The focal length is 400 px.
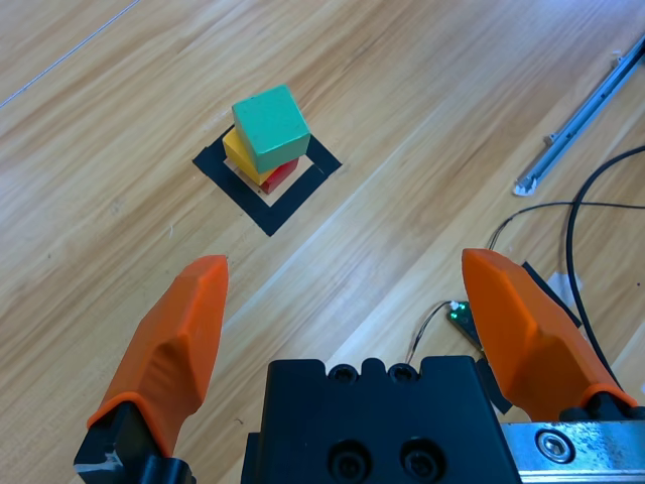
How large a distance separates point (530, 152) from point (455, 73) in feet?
0.39

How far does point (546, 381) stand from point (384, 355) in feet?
0.95

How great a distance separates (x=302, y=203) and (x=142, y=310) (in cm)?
17.4

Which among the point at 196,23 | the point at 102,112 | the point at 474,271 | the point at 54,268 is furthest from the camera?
the point at 196,23

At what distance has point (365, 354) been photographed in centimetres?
37.1

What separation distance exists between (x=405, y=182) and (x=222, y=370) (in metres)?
0.25

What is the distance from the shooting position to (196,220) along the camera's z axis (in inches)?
14.41

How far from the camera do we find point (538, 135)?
0.43 m

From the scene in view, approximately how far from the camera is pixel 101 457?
7.0cm

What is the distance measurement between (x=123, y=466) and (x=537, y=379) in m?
0.09

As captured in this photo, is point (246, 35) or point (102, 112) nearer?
point (102, 112)

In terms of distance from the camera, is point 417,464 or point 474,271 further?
point 474,271

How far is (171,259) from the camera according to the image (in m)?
0.36

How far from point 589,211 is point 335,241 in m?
0.28

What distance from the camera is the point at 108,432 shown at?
7.3 centimetres

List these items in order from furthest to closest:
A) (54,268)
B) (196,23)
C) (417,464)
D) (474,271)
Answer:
(196,23), (54,268), (474,271), (417,464)

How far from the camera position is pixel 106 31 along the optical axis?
0.38m

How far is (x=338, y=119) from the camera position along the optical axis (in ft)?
1.31

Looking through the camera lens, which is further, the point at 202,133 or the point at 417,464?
the point at 202,133

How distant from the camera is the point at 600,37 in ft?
1.50

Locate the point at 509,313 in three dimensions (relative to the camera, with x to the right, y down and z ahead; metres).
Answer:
(0.049, 0.018, 0.103)

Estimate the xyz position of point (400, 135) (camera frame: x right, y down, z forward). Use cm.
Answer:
(8.1, -11.2, 40.5)

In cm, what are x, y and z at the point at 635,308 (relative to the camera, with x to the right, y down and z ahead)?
(33.4, 6.7, 41.7)
